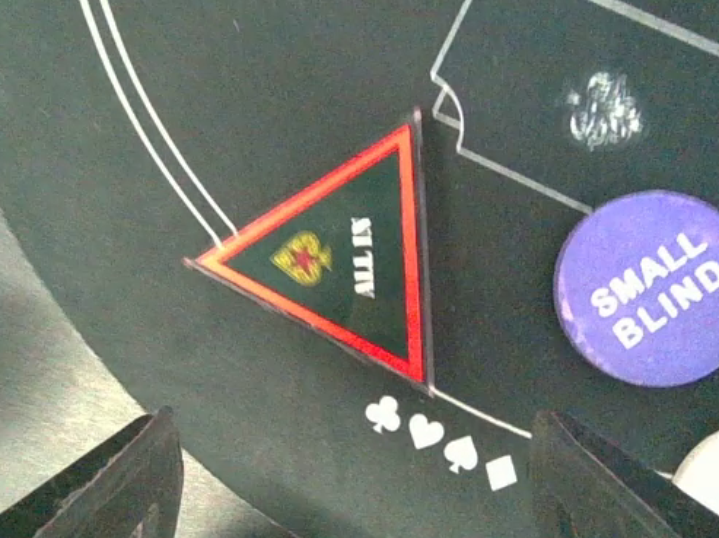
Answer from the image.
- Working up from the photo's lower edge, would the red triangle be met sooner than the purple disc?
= no
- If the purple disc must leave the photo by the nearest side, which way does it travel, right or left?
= right
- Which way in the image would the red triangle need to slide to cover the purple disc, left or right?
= right
